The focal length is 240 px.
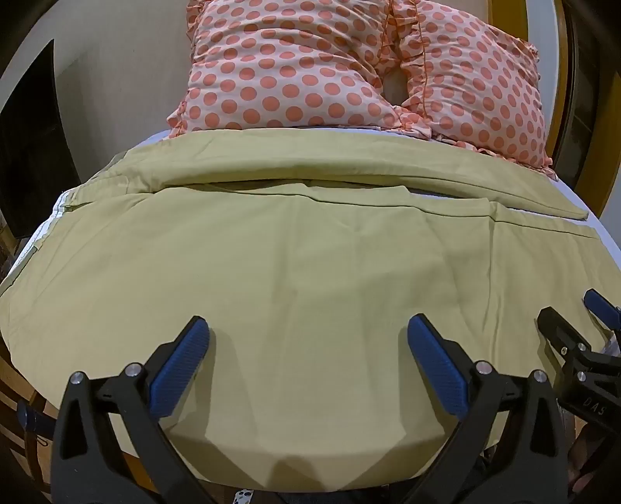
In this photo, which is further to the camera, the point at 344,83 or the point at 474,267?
the point at 344,83

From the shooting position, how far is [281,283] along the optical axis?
0.395 feet

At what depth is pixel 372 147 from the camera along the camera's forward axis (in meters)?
0.280

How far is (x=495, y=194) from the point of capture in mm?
192

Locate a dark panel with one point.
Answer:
[27,163]

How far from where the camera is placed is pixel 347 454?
0.207 feet

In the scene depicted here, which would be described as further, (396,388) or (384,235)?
(384,235)

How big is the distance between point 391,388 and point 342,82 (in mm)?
422

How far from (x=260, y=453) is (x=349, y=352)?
5.6 centimetres

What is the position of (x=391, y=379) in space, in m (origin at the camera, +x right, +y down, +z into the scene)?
(0.034, 0.052, 0.084)

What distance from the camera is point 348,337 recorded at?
0.321ft

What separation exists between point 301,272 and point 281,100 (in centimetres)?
32.1

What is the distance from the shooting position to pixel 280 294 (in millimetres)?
115

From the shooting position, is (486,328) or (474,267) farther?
(474,267)

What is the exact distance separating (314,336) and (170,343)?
0.060m

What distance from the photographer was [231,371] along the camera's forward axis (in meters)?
0.087

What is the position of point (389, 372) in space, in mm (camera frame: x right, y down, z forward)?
(33, 50, 86)

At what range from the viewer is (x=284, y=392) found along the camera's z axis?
8.2cm
